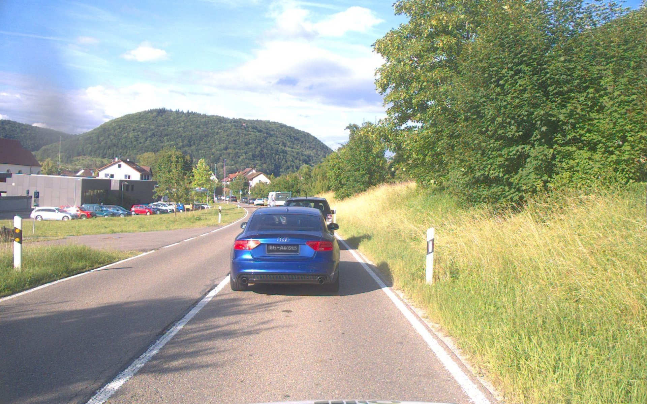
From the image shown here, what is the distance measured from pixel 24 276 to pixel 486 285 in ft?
25.0

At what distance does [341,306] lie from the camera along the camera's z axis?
7.92 m

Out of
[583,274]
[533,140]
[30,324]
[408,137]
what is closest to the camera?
[30,324]

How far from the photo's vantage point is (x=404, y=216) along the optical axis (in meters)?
24.2

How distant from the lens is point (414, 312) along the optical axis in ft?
24.8

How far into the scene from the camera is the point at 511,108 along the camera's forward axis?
16932mm

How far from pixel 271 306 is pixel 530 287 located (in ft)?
12.7

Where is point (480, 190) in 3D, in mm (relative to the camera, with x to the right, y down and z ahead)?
(4891, -245, 17606)

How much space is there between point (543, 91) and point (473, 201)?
5.48 meters

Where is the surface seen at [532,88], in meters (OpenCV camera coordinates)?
(6.11, -3.14, 16.29)

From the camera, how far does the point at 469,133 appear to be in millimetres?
19797

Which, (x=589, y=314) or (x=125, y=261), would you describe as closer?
(x=589, y=314)

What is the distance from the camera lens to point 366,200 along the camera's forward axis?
42.0m

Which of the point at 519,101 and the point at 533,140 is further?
the point at 533,140

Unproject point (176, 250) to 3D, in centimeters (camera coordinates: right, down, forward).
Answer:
(-445, 146, 1592)

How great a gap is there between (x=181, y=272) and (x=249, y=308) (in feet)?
12.5

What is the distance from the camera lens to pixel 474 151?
62.2 ft

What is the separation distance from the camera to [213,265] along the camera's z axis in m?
12.6

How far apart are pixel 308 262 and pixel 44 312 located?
3.63 meters

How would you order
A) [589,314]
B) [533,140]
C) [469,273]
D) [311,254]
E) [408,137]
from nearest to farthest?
[589,314], [311,254], [469,273], [533,140], [408,137]

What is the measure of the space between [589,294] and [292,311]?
3.85 m

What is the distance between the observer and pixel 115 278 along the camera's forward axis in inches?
409

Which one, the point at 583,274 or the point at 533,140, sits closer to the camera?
the point at 583,274
